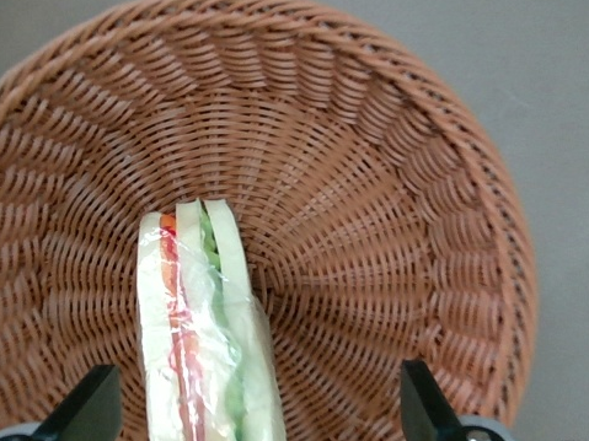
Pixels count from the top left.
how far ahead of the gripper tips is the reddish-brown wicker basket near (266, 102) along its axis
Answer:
0.104m
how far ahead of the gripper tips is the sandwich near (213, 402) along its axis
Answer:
0.014m
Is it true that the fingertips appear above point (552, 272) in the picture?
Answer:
no
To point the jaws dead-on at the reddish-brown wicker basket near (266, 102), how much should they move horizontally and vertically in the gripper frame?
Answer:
left by 0.001m / up by 0.085m
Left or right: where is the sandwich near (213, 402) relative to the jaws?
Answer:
left
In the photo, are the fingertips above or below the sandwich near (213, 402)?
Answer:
above
